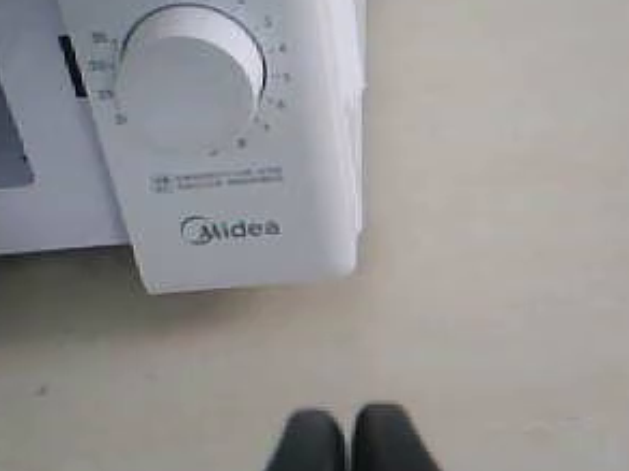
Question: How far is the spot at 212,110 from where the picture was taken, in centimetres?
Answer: 32.7 centimetres.

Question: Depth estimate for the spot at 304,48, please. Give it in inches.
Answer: 12.9 inches.

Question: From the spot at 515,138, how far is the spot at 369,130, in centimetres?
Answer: 6.9 centimetres.

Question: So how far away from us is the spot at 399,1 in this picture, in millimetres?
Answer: 604 millimetres.

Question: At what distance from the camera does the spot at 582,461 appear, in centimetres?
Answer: 32.2 centimetres.

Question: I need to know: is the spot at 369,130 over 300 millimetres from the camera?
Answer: Yes.

